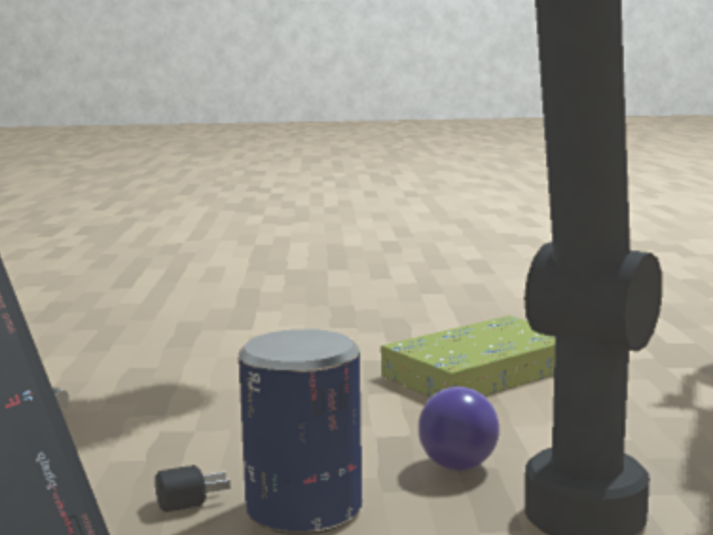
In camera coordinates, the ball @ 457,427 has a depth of 62.8 centimeters.
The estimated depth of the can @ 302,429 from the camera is 55.2 centimeters.
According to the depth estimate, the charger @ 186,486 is 59.9 centimeters from the camera.
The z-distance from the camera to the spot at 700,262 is 127.7 centimeters.
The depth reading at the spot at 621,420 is 55.4 centimeters.
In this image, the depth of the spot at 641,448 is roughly 68.5 centimeters.
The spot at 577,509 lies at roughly 54.5 centimeters from the camera.
